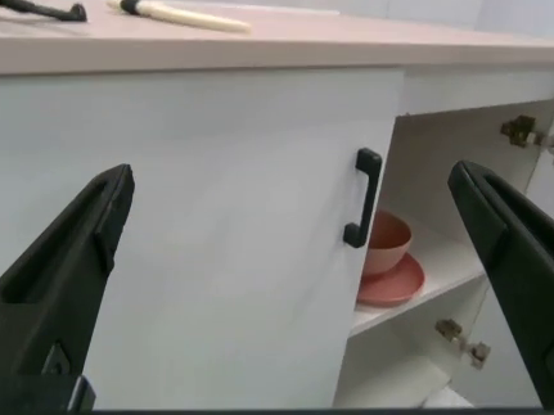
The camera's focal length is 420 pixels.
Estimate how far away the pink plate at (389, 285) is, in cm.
66.9
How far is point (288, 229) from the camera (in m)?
0.383
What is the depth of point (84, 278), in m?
0.092
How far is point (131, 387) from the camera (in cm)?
34.8
